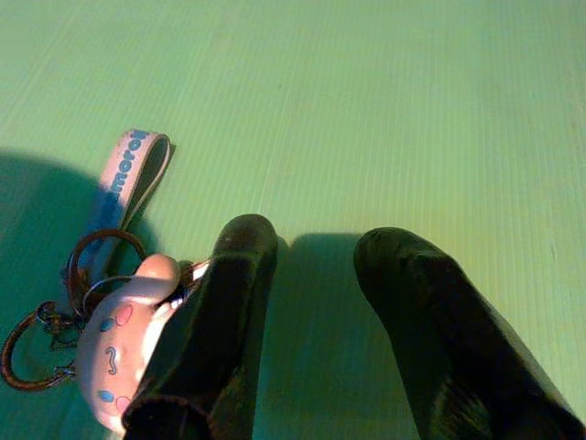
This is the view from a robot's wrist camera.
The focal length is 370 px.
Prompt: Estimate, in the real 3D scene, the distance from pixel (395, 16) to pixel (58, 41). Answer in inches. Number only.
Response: 7

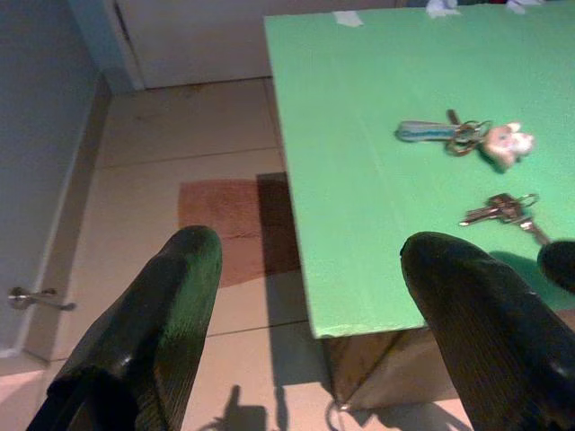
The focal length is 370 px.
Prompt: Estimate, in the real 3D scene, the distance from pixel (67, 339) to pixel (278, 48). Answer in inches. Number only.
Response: 29

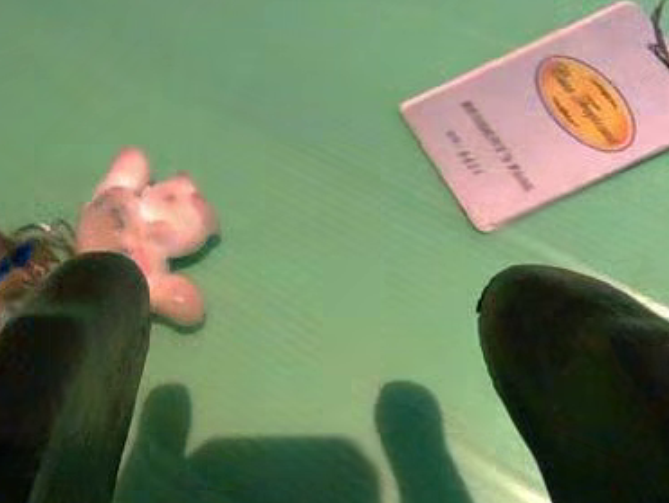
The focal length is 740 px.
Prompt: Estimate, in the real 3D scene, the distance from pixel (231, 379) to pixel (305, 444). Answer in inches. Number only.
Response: 1

